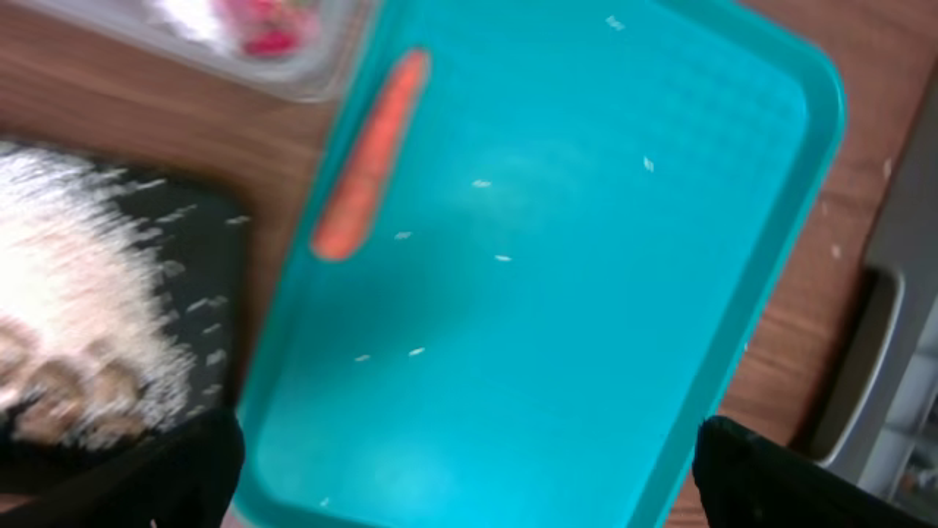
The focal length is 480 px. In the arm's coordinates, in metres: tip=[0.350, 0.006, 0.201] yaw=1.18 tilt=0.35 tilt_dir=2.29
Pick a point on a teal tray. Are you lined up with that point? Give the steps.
Teal tray: pixel (496, 361)
Spot straight below the gripper: (416, 270)
Offset right in the picture: about 0.052 m
Offset up in the picture: about -0.062 m
Picture right, in the arm's axes = (cos(yaw), sin(yaw)) = (cos(1.18), sin(1.18)) = (0.381, 0.925)
Picture up, in the arm's axes = (-sin(yaw), cos(yaw)) = (-0.925, 0.381)
Move = offset right * picture right + offset up * picture up = 0.052 * (0.381, 0.925) + (-0.062) * (-0.925, 0.381) = (0.077, 0.024) m
Goal = tip + move = (0.350, 0.006) + (0.077, 0.024) = (0.427, 0.030) m
Length of the move = sqrt(0.077^2 + 0.024^2) = 0.081 m
Lined up (within 0.02 m)? 0.081 >= 0.02, so no
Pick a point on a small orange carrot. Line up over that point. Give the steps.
Small orange carrot: pixel (343, 228)
Spot straight below the gripper: (416, 270)
Offset right in the picture: about -0.040 m
Offset up in the picture: about 0.029 m
Picture right, in the arm's axes = (cos(yaw), sin(yaw)) = (cos(1.18), sin(1.18)) = (0.381, 0.925)
Picture up, in the arm's axes = (-sin(yaw), cos(yaw)) = (-0.925, 0.381)
Move = offset right * picture right + offset up * picture up = -0.040 * (0.381, 0.925) + 0.029 * (-0.925, 0.381) = (-0.042, -0.026) m
Goal = tip + move = (0.350, 0.006) + (-0.042, -0.026) = (0.308, -0.020) m
Length of the move = sqrt((-0.042)^2 + (-0.026)^2) = 0.049 m
Lined up to begin with (within 0.02 m)? 0.049 >= 0.02, so no
